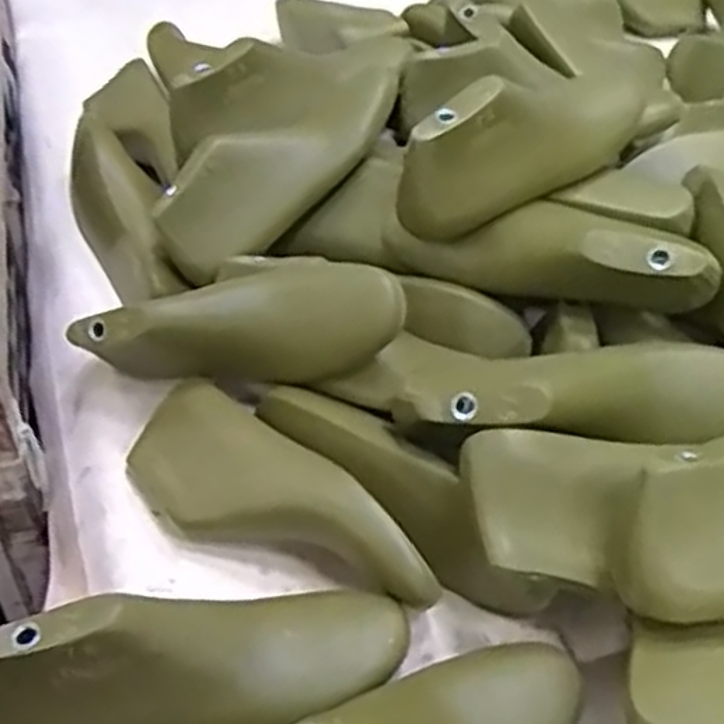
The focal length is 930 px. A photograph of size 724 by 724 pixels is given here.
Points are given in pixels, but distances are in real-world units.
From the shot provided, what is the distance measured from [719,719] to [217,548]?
0.32 metres

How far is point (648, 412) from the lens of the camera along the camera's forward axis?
0.61 meters

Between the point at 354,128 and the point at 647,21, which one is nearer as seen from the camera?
the point at 354,128

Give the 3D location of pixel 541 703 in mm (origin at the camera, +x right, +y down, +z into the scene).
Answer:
(101, 193, 531)

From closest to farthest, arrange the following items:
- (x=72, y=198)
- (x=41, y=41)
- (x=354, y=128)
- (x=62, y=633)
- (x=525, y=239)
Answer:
(x=62, y=633), (x=525, y=239), (x=354, y=128), (x=72, y=198), (x=41, y=41)

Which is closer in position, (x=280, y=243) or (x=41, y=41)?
(x=280, y=243)

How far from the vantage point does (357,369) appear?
0.67 m

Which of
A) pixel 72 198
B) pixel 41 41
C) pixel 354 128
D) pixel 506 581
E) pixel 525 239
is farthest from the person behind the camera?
pixel 41 41

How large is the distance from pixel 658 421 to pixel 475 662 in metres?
0.20

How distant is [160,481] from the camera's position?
2.128 ft

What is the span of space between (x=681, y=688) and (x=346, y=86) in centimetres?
54.8

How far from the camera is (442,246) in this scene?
2.360 ft

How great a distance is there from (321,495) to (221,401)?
4.37 inches

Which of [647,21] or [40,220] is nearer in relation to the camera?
[40,220]

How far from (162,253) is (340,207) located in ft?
0.50

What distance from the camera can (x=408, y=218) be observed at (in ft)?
2.23

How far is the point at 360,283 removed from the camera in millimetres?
637

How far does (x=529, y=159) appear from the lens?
693mm

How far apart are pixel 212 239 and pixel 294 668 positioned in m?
0.35

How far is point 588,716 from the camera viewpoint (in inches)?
22.26

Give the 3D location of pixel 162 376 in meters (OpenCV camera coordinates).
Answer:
(-0.152, 0.011, 0.704)

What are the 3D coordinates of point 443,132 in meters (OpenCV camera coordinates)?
(0.056, -0.159, 0.648)

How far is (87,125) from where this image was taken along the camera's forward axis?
856mm
